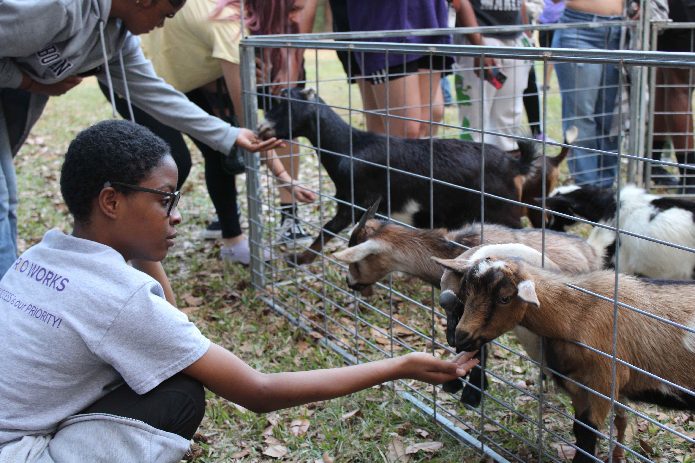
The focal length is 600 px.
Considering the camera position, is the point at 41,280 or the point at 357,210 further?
the point at 357,210

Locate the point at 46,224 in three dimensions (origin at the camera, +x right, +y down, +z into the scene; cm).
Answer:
(-292, -7, 582)

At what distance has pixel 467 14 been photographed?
522cm

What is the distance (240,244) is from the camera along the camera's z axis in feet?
15.9

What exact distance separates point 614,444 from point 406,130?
2.61 m

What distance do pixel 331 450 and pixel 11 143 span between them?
2.21 m

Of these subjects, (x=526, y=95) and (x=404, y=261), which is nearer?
(x=404, y=261)

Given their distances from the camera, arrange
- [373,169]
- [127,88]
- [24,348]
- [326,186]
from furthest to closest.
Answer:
[326,186] → [373,169] → [127,88] → [24,348]

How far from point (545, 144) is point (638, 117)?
11.1ft

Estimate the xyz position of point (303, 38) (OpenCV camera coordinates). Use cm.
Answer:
(-27, -118, 366)

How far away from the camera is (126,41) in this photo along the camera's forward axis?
326 centimetres

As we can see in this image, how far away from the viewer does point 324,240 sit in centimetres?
390

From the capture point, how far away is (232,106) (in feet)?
15.1

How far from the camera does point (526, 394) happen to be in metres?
2.28

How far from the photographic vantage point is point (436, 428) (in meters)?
2.67

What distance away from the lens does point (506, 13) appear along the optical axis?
5301mm

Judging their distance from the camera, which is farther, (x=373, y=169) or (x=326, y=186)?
(x=326, y=186)

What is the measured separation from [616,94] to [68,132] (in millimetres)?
8141

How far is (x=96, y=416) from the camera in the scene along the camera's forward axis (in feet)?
5.70

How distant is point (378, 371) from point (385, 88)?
2.85 m

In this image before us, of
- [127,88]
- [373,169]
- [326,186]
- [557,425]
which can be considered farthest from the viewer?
[326,186]

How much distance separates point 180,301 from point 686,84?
4.91 meters

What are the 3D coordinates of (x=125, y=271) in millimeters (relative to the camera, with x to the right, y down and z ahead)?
(-650, 116, 1758)
